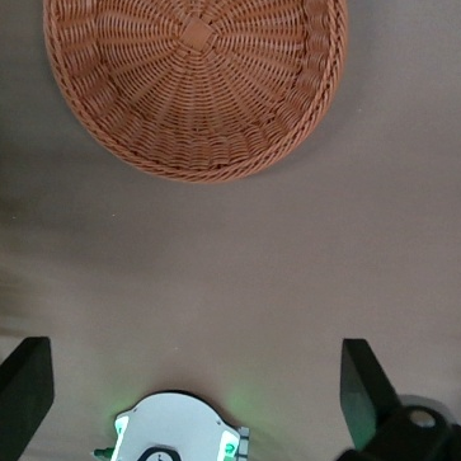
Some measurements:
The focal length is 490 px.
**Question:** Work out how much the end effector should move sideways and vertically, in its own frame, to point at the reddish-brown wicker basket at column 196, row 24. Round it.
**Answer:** Left 1 in, up 6 in.

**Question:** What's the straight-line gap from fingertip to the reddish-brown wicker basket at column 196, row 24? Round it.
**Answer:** Approximately 16 in.

